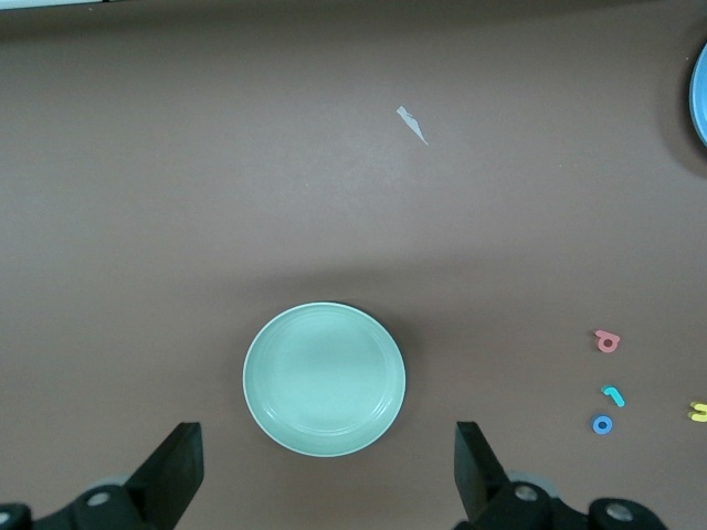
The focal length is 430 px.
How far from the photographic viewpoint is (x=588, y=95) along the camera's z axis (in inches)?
19.66

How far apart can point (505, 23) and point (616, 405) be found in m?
0.492

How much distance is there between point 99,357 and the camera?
548 millimetres

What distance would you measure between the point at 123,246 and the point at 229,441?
0.284 m

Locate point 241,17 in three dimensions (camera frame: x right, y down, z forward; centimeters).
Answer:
(-13.4, -29.3, 49.2)

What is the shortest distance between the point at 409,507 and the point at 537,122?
519 mm

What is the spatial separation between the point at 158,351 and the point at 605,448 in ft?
1.953

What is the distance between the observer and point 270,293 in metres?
0.535

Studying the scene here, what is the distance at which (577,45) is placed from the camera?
49.2 cm

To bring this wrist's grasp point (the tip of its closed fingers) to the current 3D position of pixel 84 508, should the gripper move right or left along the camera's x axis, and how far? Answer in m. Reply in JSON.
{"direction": "left", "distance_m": 0.054}

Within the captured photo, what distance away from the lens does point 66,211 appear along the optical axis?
52.4 cm

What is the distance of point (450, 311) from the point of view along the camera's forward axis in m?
0.535

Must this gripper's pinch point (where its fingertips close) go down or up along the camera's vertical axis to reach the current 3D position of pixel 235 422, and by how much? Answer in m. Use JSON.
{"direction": "down", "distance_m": 0.137}

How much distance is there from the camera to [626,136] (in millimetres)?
505

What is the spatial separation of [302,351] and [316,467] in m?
0.162

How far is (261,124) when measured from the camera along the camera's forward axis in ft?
1.666

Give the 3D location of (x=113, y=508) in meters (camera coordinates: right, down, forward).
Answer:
(-0.057, 0.056, 0.100)

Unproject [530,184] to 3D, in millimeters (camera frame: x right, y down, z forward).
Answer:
(209, -102, 514)

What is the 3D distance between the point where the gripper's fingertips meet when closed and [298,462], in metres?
0.448

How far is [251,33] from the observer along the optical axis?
1.622ft

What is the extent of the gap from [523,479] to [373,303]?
1.020ft

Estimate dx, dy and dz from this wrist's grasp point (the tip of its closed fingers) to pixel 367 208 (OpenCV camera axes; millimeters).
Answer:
(23, -137, 355)

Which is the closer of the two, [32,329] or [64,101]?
[64,101]

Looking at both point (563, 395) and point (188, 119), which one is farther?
point (563, 395)

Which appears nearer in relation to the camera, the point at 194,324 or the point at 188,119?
the point at 188,119
